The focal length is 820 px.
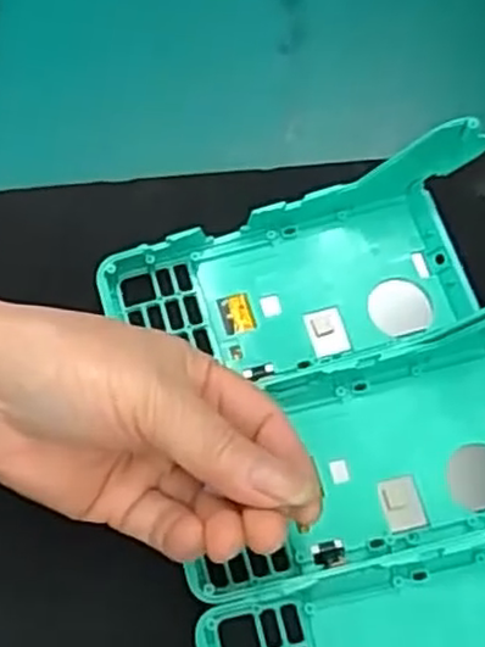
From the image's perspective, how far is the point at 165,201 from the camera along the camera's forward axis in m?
0.389

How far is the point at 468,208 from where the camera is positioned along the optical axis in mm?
392

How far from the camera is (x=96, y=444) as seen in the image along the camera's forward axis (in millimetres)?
270

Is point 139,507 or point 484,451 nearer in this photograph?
point 139,507

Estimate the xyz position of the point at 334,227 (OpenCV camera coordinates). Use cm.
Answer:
(4.1, -4.4, 37.5)

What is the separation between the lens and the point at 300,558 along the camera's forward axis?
1.071ft

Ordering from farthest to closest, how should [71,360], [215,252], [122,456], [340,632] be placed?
[215,252], [340,632], [122,456], [71,360]

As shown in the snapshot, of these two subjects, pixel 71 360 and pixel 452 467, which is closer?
pixel 71 360

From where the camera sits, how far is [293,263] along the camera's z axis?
367 millimetres

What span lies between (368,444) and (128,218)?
15.4 cm

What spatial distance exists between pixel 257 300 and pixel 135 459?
10.2 cm

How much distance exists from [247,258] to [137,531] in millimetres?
135

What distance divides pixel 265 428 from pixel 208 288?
0.093 meters

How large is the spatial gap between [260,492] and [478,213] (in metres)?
0.194

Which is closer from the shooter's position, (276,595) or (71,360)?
(71,360)

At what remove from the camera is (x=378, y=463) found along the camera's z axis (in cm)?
34.3

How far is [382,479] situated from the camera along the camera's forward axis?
1.120 feet

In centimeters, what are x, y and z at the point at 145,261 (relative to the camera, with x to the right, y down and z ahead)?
(-4.3, -2.8, 35.6)

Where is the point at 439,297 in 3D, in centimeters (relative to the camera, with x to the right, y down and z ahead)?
(8.5, -1.2, 36.7)

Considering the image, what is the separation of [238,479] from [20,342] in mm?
83

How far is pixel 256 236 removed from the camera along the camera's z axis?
0.368 metres

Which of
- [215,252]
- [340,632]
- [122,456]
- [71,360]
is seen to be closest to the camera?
[71,360]

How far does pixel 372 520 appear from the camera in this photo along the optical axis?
33.5cm
